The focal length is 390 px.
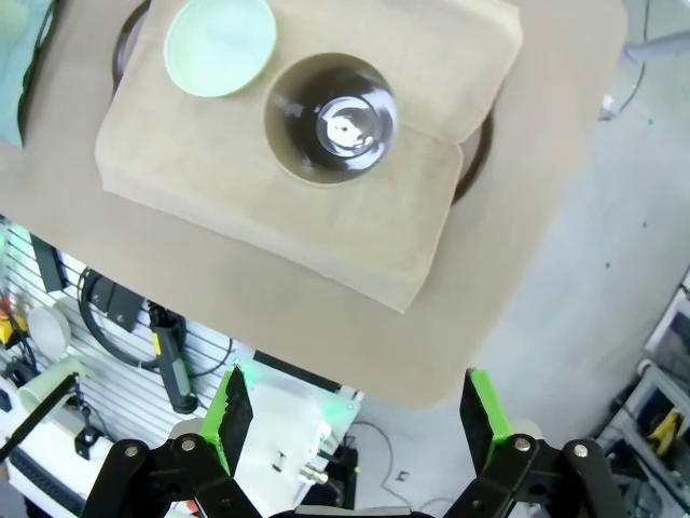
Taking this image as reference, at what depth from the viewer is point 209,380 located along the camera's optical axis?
2.176 feet

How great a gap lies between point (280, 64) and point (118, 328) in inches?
22.53

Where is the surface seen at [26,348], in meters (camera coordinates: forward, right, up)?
(0.657, -0.736, -0.181)

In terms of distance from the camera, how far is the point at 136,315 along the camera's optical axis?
0.621 meters

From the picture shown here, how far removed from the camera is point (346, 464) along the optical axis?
146.4 cm

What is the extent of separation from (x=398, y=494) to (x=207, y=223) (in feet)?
6.026

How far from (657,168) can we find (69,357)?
197.7 cm

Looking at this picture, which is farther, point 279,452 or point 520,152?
point 279,452

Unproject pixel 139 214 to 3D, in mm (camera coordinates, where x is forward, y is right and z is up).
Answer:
(426, -257, 65)

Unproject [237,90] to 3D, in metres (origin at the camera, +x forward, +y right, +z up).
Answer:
(0.325, -0.104, 0.164)

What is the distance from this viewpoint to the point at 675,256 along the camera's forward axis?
1.278 metres

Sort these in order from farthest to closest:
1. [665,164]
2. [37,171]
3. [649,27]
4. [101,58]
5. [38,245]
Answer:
[665,164], [649,27], [38,245], [37,171], [101,58]

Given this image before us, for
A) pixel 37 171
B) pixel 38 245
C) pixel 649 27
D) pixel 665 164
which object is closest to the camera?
pixel 37 171

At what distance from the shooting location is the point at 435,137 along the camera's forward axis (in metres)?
0.362

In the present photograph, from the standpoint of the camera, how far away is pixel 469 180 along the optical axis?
1.191 feet

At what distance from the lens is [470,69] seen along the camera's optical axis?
1.097 feet

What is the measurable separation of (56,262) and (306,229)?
56.9cm

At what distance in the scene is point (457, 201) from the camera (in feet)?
1.292

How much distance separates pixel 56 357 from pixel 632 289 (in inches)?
75.64

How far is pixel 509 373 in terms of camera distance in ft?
4.890

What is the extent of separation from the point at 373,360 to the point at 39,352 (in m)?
0.772

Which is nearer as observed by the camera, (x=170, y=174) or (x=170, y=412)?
(x=170, y=174)
